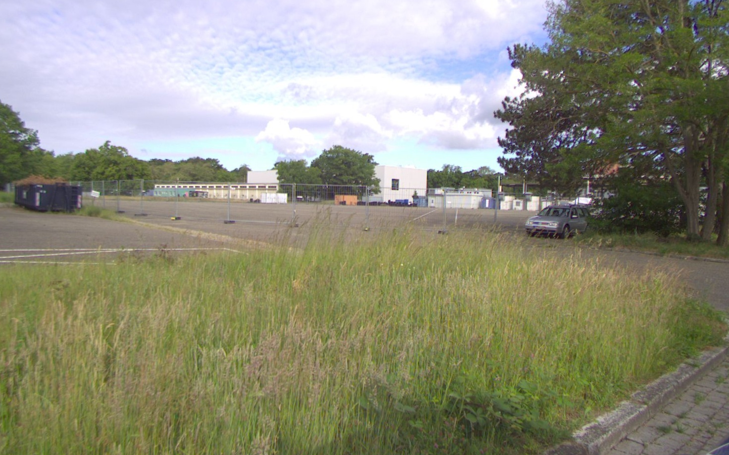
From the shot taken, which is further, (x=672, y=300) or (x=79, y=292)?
(x=672, y=300)

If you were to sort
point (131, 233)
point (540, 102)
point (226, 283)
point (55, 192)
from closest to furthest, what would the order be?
point (226, 283) → point (131, 233) → point (540, 102) → point (55, 192)

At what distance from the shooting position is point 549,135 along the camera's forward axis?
30.6 meters

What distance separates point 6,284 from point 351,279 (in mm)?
3546

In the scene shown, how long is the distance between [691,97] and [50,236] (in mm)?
19258

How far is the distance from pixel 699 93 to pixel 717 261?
5214mm

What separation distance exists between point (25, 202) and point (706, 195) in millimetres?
34122

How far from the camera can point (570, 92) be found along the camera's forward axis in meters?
23.0

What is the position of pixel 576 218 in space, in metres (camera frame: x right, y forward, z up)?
(9.45, 22.86, 0.41)

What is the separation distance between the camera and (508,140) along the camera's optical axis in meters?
29.7

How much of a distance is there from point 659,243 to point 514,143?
12.6 meters

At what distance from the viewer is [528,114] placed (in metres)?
27.1

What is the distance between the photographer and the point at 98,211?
2573cm

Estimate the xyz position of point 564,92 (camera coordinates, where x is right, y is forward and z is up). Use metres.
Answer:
(8.73, 22.11, 5.72)

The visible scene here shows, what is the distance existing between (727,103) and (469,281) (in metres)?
14.4

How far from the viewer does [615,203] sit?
66.1 ft

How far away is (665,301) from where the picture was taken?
6172 millimetres

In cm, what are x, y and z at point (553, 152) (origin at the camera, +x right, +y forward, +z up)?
(998, 2685, 388)

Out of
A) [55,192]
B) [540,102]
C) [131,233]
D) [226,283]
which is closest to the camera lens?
[226,283]

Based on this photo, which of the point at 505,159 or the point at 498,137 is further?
the point at 498,137

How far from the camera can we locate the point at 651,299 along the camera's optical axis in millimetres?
6055

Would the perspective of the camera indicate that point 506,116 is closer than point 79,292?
No

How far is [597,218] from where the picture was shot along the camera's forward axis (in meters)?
21.2
